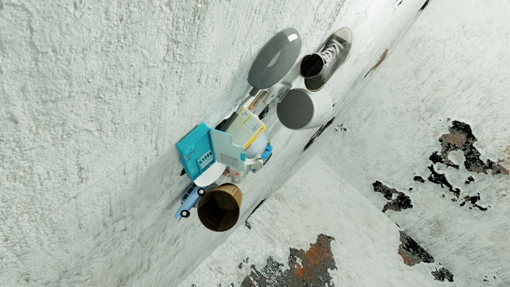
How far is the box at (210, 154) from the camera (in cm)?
95.6
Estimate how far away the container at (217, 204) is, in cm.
120.0
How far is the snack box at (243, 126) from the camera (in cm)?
103.0
